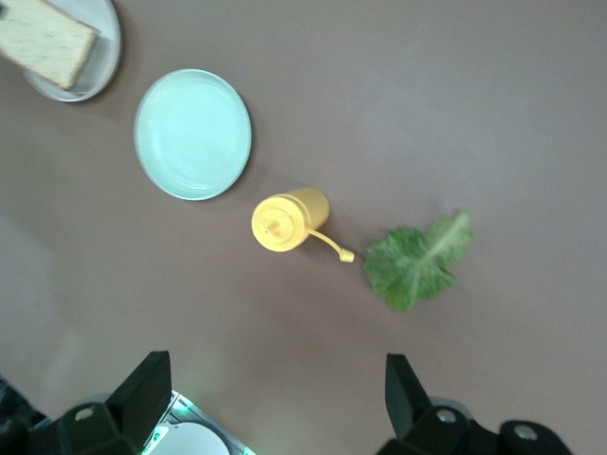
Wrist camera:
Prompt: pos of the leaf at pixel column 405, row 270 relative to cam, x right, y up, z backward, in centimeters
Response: (14.1, -5.9, -52.0)

